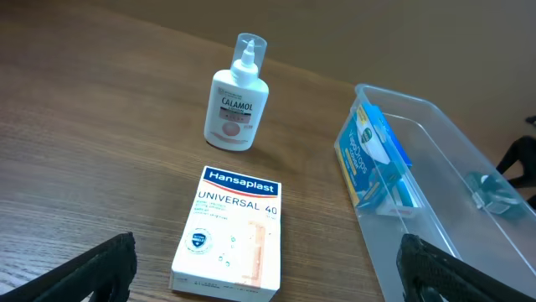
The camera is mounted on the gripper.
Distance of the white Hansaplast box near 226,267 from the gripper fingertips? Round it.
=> About 0.12 m
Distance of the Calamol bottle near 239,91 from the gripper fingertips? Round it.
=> About 0.22 m
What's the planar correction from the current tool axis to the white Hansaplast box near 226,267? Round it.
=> Left 0.03 m, then down 0.09 m
